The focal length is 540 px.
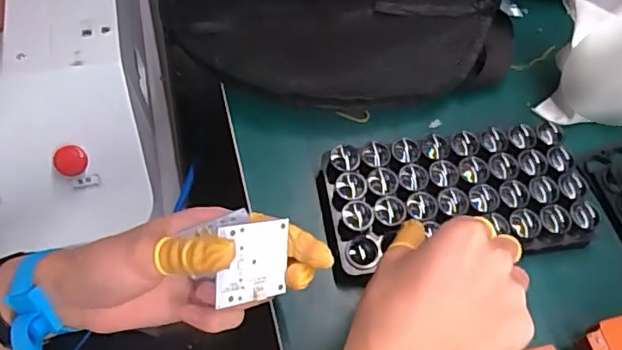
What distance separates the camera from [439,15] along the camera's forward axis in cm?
46.6

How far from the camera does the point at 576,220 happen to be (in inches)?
15.26

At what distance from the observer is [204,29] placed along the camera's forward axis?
477 mm

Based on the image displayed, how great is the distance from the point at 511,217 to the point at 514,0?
9.97 inches

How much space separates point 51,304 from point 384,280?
0.630 ft

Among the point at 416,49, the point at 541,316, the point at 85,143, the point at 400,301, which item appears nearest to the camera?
the point at 400,301

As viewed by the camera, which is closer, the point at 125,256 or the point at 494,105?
the point at 125,256

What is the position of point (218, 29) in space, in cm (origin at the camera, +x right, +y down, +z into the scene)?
(-8.2, -12.9, 47.7)

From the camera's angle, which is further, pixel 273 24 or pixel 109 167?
pixel 109 167

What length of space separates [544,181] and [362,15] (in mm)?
208

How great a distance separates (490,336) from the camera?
0.907 ft

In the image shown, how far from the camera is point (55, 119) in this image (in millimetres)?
497

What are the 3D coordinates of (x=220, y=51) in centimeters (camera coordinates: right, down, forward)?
(-7.7, -10.5, 45.6)

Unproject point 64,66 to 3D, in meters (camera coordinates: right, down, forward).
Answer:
(-0.225, -0.099, 0.490)

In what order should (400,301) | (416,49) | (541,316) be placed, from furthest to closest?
1. (416,49)
2. (541,316)
3. (400,301)

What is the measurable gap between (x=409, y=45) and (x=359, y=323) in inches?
10.26

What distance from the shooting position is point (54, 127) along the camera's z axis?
19.61 inches

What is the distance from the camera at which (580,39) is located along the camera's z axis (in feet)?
1.335

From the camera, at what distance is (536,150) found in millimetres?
412

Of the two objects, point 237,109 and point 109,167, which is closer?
point 237,109

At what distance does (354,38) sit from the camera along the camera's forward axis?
46.1 cm

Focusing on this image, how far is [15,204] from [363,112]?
0.343 meters
